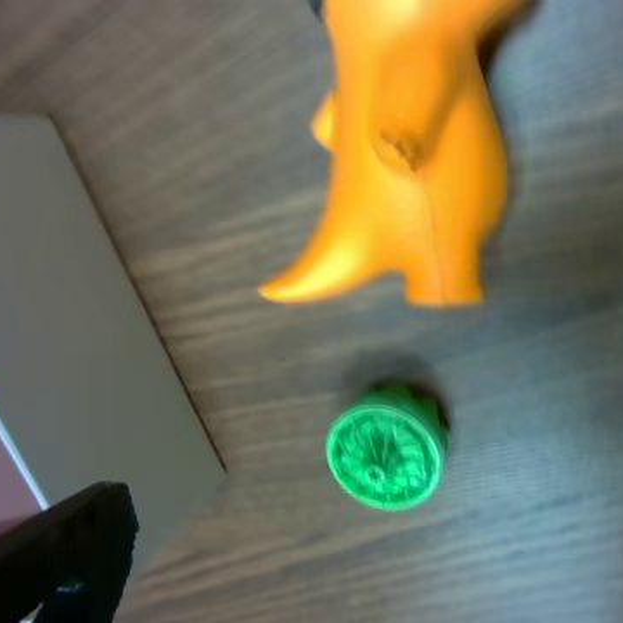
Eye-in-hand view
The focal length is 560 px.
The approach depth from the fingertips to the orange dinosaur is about 73 mm.
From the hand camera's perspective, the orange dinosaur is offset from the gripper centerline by 54 mm up.
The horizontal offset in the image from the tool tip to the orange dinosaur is 3 mm to the right.
